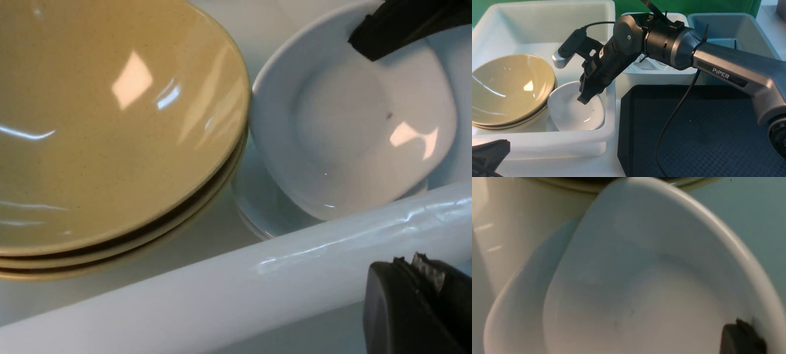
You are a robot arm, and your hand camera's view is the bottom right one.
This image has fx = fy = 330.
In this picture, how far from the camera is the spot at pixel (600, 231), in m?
0.153 metres
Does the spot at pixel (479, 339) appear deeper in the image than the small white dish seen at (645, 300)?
Yes
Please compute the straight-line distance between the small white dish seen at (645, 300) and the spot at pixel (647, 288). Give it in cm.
0.6 centimetres
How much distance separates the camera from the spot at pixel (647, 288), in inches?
6.2 inches
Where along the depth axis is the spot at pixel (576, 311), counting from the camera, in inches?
6.8 inches
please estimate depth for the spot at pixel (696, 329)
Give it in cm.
14.8 centimetres
